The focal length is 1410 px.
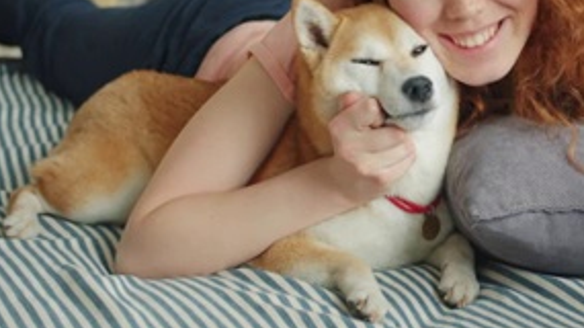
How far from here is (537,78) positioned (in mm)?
1304

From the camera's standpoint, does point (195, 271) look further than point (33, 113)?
No

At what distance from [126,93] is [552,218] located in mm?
521

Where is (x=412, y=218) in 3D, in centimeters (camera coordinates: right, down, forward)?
(11, 5, 127)

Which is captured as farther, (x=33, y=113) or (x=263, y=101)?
(x=33, y=113)

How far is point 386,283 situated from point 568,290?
0.16 m

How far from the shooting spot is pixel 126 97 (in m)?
1.51

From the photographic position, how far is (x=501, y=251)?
4.06 feet

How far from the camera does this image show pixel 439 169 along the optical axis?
4.11 ft

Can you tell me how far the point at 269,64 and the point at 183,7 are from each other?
1.99 ft

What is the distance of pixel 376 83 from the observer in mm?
1185

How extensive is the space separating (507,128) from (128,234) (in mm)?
356

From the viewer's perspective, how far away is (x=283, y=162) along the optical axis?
4.34ft

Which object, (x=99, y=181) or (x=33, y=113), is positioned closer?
(x=99, y=181)

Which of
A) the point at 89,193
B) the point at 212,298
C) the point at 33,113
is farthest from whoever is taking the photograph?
the point at 33,113

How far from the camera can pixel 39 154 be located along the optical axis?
68.4 inches

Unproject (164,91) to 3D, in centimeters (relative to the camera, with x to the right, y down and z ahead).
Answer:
(-13, -8, 151)

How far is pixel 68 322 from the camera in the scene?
1137 millimetres

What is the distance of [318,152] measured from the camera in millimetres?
1281

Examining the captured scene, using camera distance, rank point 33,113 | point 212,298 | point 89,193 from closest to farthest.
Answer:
point 212,298 → point 89,193 → point 33,113

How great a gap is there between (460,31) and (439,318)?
0.81 feet

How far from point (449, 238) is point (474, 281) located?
72 mm

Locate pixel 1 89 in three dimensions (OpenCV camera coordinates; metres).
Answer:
(-0.41, -0.11, 2.04)
